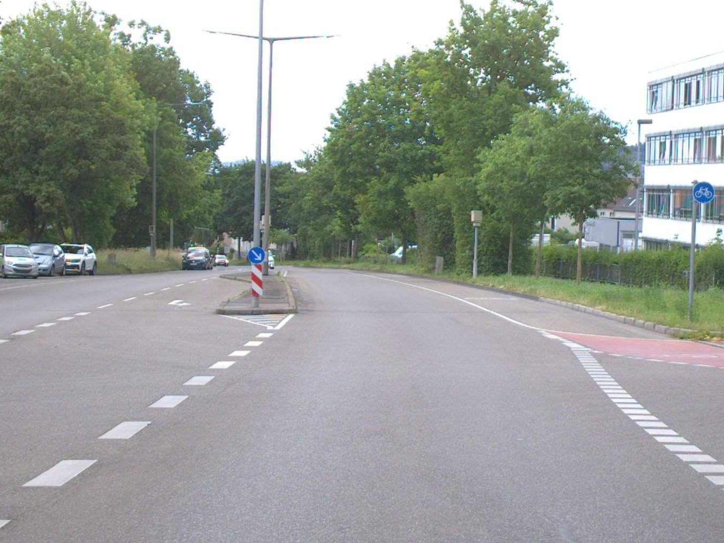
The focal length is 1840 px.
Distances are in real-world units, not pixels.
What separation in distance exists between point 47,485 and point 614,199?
160 feet

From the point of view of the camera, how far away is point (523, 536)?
961 centimetres

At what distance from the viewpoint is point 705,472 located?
1264 cm

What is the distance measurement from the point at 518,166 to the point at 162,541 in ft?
189

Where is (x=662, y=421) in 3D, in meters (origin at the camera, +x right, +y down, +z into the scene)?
(2.72, 1.35, 16.62)

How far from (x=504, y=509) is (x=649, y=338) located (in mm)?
22042

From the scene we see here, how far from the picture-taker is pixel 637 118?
58.6 m

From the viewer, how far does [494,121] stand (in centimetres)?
7984

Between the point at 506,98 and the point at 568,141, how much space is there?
20090 millimetres

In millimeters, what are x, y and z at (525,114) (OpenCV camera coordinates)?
(7072, -6775, 79717)

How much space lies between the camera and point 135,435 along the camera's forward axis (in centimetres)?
1483

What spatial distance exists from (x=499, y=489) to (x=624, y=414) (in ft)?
19.0

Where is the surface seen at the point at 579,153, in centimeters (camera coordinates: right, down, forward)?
(693, -372, 5850)

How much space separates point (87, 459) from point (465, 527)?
400 centimetres

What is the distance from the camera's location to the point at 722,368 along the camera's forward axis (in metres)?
24.9

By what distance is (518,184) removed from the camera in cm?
6771

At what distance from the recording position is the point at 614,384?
21.2 metres

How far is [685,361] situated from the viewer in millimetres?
26226
